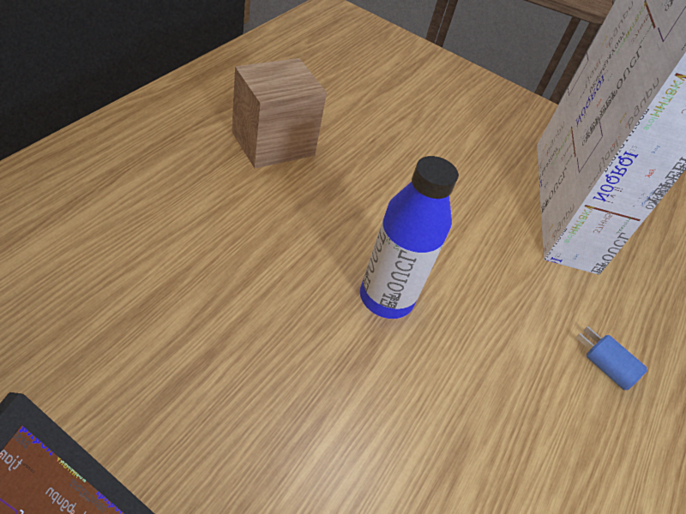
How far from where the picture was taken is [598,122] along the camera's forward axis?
1.737ft

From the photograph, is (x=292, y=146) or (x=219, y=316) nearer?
(x=219, y=316)

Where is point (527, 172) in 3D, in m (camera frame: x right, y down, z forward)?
(0.209, -0.096, 0.664)

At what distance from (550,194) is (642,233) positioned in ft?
0.383

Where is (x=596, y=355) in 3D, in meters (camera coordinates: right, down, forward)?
(0.213, 0.082, 0.493)

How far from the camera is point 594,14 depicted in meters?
1.427

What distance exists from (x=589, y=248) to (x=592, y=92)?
0.150 metres

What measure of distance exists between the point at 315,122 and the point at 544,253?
0.854 feet

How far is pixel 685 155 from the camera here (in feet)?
1.525

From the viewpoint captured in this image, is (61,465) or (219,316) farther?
(219,316)

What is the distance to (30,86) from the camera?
2.316ft

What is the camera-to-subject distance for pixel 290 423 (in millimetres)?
420

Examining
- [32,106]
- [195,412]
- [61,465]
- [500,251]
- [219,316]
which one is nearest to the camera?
[61,465]

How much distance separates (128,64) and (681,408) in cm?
78.0

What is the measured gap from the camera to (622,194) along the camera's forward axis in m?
0.502

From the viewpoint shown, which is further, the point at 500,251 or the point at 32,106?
the point at 32,106

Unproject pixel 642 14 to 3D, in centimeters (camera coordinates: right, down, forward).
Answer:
(25.3, -20.5, 49.6)

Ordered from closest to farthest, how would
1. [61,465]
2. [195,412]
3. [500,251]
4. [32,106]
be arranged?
[61,465] → [195,412] → [500,251] → [32,106]

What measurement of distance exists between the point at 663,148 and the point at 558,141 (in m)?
0.168

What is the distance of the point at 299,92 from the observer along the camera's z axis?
0.550m

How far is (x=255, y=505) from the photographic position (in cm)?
38.0

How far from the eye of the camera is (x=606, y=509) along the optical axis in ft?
1.382

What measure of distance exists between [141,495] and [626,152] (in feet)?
1.438
